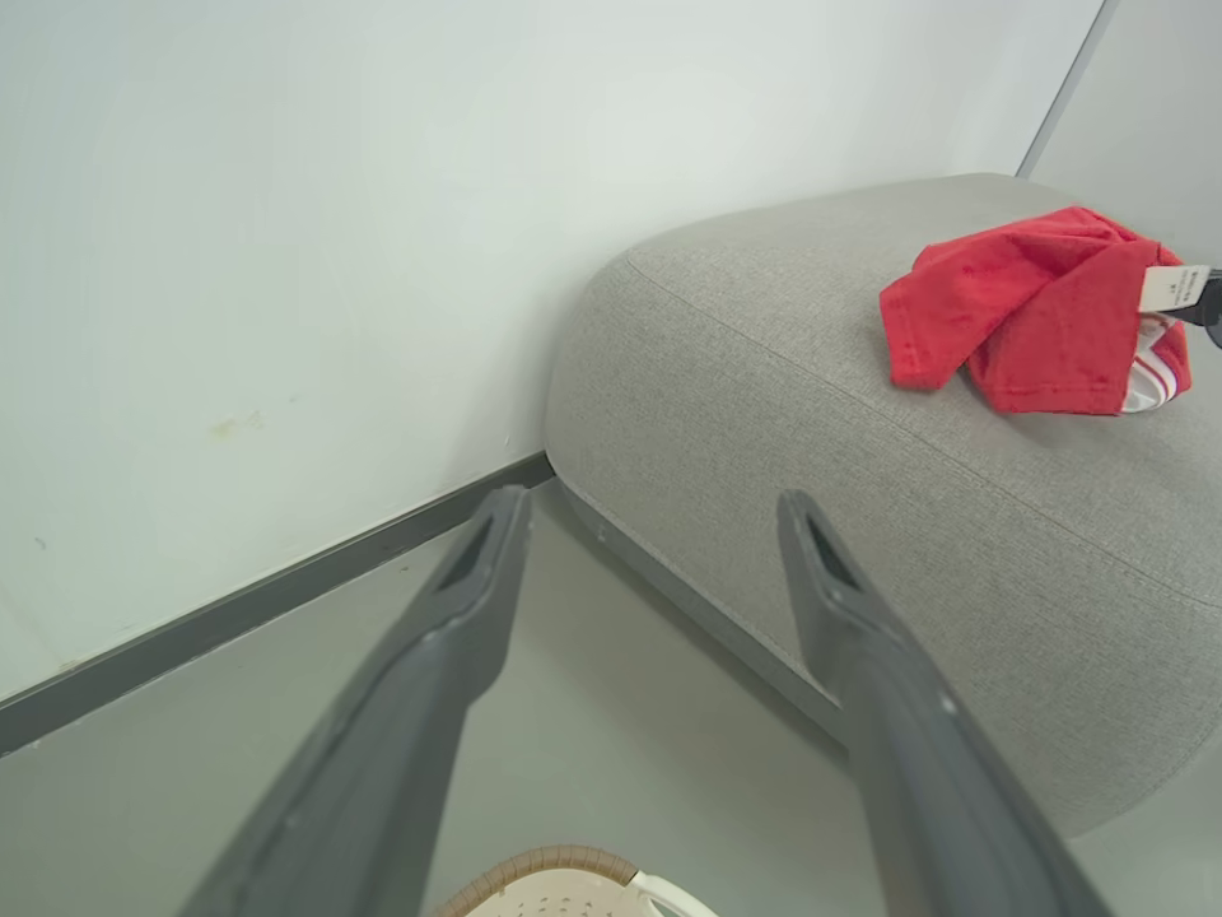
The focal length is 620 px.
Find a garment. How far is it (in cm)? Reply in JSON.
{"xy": [1016, 294], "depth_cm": 37.6}
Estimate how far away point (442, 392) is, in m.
0.55
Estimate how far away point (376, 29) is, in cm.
34.4
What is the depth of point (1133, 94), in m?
1.07
